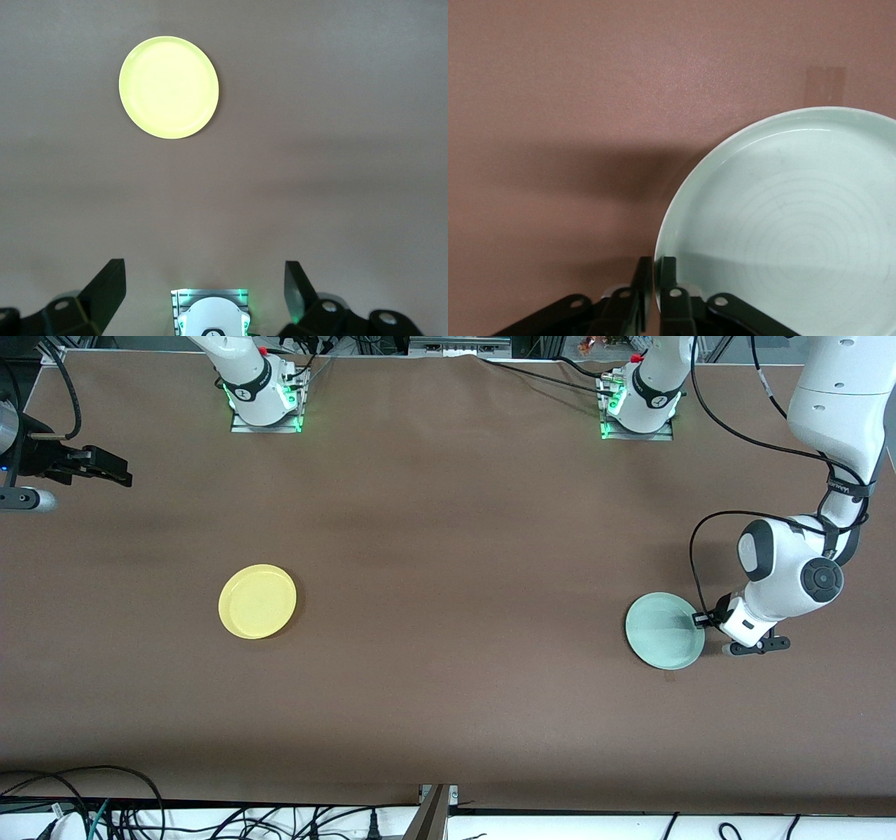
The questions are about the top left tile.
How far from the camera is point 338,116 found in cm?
53.7

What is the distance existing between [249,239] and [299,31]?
0.44 meters

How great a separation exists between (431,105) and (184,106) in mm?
488

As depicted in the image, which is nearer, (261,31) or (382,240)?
(261,31)

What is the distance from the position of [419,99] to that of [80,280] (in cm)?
85.0

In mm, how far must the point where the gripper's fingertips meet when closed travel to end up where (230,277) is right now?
534

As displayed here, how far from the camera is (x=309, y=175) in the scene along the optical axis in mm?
575

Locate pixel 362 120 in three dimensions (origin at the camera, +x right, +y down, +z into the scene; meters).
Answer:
(0.273, -0.098, 0.539)

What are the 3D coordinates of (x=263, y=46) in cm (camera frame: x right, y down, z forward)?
(6.9, -22.6, 49.3)

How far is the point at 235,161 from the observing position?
564 millimetres

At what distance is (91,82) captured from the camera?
1.671 ft

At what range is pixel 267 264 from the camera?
64.7cm

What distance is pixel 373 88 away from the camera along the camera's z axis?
0.52 metres

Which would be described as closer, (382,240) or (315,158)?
(315,158)

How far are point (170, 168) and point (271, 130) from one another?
221mm

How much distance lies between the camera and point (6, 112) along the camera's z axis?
52.3 centimetres

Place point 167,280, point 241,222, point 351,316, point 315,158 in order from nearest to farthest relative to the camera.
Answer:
1. point 351,316
2. point 315,158
3. point 241,222
4. point 167,280

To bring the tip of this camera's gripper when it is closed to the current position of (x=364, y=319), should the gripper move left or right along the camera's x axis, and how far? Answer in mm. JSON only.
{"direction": "right", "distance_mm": 64}

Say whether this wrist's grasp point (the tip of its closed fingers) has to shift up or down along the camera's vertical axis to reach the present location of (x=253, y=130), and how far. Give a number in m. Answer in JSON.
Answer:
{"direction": "up", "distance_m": 0.138}

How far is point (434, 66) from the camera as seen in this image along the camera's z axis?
50.9cm

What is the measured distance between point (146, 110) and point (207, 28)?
189 mm

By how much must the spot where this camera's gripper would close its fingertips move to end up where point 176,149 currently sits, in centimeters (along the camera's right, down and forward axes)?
(-8.9, -10.1, 39.0)

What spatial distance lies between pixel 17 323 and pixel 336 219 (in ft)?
1.99

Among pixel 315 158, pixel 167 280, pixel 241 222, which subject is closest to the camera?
pixel 315 158

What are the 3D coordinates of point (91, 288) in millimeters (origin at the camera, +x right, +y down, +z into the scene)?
(-59, 53, 118)

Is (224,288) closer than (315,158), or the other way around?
(315,158)

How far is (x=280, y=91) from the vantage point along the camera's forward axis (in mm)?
520
